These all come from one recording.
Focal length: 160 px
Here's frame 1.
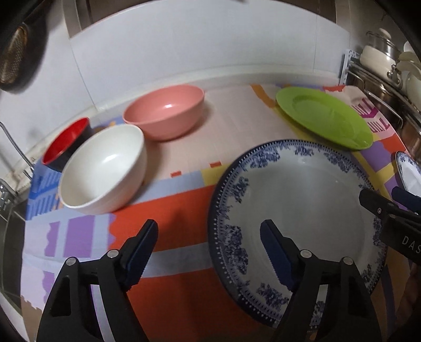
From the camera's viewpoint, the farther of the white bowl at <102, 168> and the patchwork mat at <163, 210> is the white bowl.
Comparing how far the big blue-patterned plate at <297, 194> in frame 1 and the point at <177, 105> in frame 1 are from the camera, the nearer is the big blue-patterned plate at <297, 194> in frame 1.
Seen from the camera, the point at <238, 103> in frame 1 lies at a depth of 28 centimeters.
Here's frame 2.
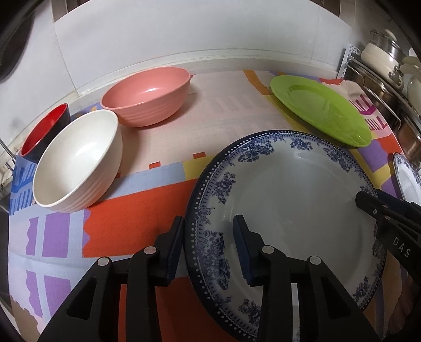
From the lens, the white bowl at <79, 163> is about 16 centimeters away.
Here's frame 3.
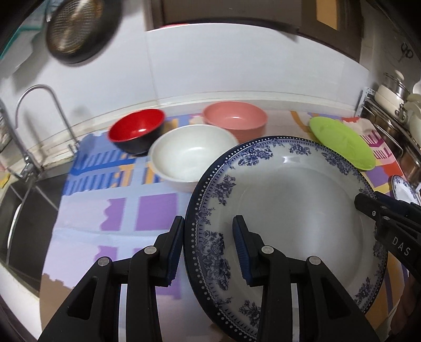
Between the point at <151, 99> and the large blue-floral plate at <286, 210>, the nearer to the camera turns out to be the large blue-floral plate at <286, 210>.
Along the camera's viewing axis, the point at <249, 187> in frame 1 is 16 centimeters out.
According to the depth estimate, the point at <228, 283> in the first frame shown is 10 centimeters from the camera.
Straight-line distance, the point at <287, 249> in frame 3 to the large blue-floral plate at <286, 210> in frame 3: 4 centimeters.
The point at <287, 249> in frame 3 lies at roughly 12 centimeters from the camera.
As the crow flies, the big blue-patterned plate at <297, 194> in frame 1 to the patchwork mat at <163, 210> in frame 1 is 15 centimeters.
